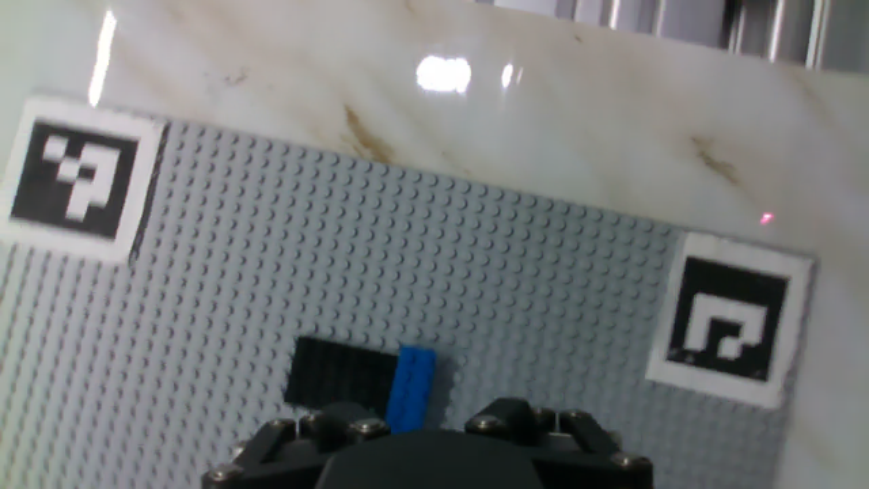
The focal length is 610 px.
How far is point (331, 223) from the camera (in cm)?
28.7
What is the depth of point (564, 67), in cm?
29.5
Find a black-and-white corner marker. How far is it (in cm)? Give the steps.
Pixel: (737, 287)
Opposite edges: (713, 395), (748, 245)
Size in the image = √((748 − 713)² + (395 − 245)²) = 154 px
Real size ≈ 7.2 cm
Depth = focal length × real size ÷ size in the image = 610 × 7.2 ÷ 154 = 28.5 cm
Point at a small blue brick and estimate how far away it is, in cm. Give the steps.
Pixel: (417, 359)
Opposite edges: (392, 387), (428, 395)
Size in the image = √((428 − 392)² + (395 − 387)²) = 37 px
Real size ≈ 1.6 cm
Depth = focal length × real size ÷ size in the image = 610 × 1.6 ÷ 37 = 26.4 cm
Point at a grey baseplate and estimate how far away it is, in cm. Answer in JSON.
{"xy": [306, 242], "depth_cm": 28.7}
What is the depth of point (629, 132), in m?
0.29
